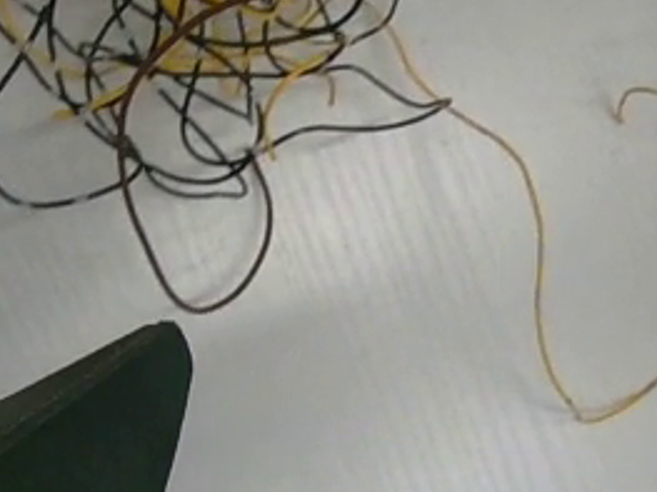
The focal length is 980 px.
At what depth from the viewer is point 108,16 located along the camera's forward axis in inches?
11.85

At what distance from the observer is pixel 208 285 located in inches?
12.09

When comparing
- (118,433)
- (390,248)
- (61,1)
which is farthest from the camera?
(390,248)

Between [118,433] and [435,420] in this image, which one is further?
[435,420]

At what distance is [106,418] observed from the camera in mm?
124

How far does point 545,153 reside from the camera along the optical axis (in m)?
0.333

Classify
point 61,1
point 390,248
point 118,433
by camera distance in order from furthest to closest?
point 390,248, point 61,1, point 118,433

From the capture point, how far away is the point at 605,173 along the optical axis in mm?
338

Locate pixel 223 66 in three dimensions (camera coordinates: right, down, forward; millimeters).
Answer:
(-33, -54, 307)

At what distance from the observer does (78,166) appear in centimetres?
29.9

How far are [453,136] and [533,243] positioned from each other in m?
0.046

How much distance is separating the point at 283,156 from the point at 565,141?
98 mm

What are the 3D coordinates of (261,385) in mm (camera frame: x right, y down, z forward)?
(-22, 44, 311)

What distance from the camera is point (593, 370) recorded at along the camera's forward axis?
0.337m

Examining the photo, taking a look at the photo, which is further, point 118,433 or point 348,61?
point 348,61

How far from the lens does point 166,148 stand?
11.99 inches

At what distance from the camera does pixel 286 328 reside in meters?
0.312

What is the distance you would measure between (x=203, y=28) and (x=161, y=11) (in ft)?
0.043

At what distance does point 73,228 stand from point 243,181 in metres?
0.051

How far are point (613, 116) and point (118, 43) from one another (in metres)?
0.166

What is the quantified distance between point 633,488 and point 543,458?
0.125 ft

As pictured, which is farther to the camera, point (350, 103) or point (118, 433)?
point (350, 103)

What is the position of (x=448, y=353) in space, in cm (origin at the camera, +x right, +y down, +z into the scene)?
(3.8, 3.6, 32.4)
